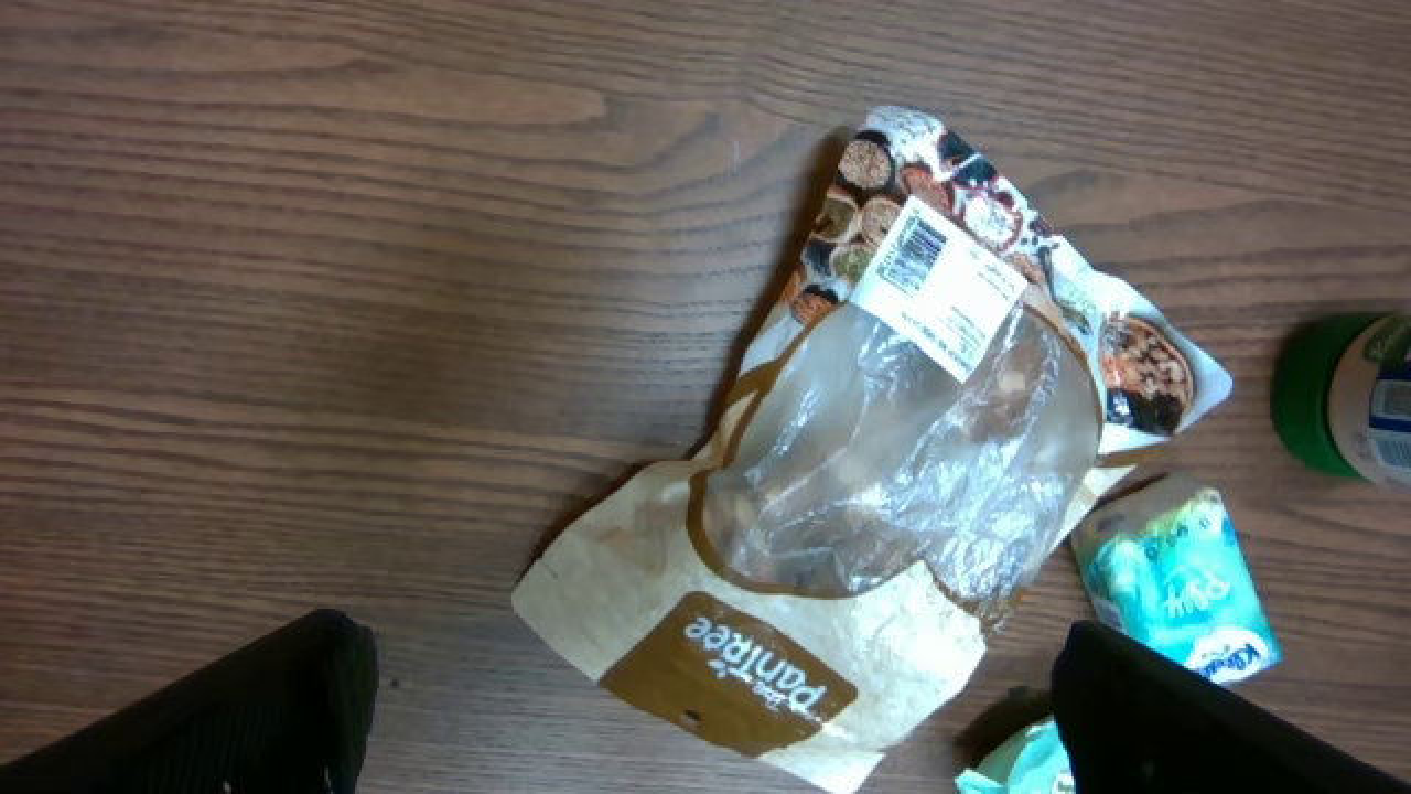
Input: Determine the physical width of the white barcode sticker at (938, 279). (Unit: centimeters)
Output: It's about 4.5 cm across.
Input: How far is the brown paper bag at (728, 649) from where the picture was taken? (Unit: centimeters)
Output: It's roughly 23.1 cm from the lens.
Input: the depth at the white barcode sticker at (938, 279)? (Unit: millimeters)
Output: The depth is 221 mm.
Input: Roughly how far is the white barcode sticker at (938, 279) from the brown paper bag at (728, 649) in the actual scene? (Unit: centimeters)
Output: They're about 13.5 cm apart.
